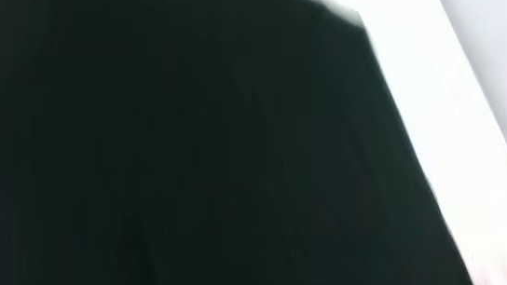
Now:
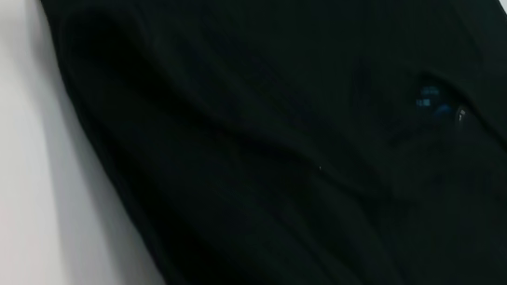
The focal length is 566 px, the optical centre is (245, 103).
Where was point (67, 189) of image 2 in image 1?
out of view
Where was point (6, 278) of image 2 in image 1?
out of view
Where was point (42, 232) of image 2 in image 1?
out of view
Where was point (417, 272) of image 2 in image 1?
out of view
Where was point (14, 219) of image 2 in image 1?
out of view
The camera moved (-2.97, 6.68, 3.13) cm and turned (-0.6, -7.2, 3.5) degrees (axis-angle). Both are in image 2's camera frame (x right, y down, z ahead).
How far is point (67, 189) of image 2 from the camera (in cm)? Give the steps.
Same point in image 1: out of view, so can't triangulate
Estimated depth ≈ 19.5 cm
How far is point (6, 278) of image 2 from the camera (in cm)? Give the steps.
Same point in image 1: out of view, so can't triangulate
Estimated depth ≈ 16.8 cm
